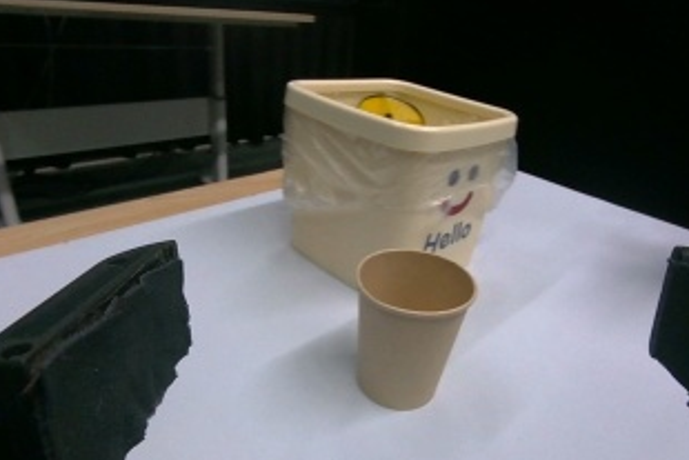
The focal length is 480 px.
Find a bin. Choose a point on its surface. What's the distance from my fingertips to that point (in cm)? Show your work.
Where the fingertips would meet: pixel (414, 276), depth ≈ 11.4 cm
Bin: pixel (401, 150), depth ≈ 33.6 cm
Forward = object depth − fingertip depth = 33.6 − 11.4 = 22.2 cm
Right of the fingertips ≈ 1.0 cm
Down from the fingertips ≈ -7.4 cm
Total distance = √(forward² + right² + down²) = √(22.2² + 1.0² + (-7.4)²) = 23.4 cm
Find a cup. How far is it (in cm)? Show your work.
Position in the image: (416, 290)
Edges: (368, 396), (428, 253)
Apparent size = √((428 − 368)² + (396 − 253)²) = 155 px
True size ≈ 10.0 cm
Distance from the camera = focal length × true size / apparent size = 480 × 10.0 / 155 = 31.0 cm
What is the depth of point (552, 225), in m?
0.595
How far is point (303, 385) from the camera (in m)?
0.311
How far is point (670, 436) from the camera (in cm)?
31.0
